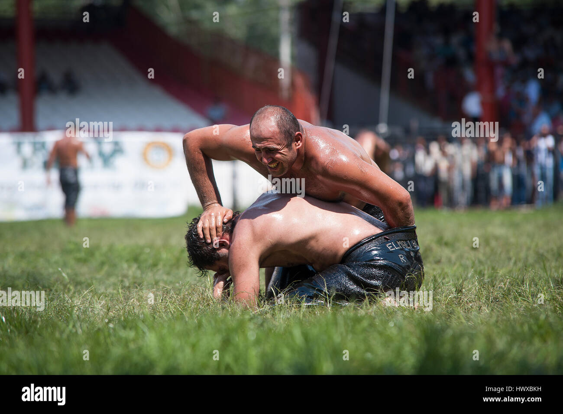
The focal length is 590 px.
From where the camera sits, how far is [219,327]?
97.7 inches

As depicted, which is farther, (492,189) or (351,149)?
(492,189)

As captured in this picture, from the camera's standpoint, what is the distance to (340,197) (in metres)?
3.39

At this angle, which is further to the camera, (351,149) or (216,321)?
(351,149)

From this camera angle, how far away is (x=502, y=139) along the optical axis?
37.3 ft

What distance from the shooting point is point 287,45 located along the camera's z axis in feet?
89.9

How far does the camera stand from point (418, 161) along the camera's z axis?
11.9 metres

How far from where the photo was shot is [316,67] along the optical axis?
18.5 m

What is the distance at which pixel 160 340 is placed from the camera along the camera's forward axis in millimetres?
2305

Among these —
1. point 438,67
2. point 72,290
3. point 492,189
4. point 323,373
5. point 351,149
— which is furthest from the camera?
point 438,67

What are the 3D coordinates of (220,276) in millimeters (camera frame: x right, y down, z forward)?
(-345, 396, 3354)

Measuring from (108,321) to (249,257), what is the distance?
738mm

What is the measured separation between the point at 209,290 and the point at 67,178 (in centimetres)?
758

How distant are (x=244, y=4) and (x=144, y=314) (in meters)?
50.7

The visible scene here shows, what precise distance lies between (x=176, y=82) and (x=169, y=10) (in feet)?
72.7

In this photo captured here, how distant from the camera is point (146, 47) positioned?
22250 millimetres

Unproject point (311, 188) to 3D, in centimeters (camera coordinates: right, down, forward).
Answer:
(16, -10, 327)

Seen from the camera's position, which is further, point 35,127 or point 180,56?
point 180,56

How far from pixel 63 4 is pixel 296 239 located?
138ft

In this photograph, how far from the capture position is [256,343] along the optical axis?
2.28 metres

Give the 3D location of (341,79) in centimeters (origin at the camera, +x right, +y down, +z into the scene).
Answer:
(186, -392, 1819)

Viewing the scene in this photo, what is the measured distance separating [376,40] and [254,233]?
14654 millimetres

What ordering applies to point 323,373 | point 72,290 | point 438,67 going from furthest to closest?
point 438,67 > point 72,290 > point 323,373
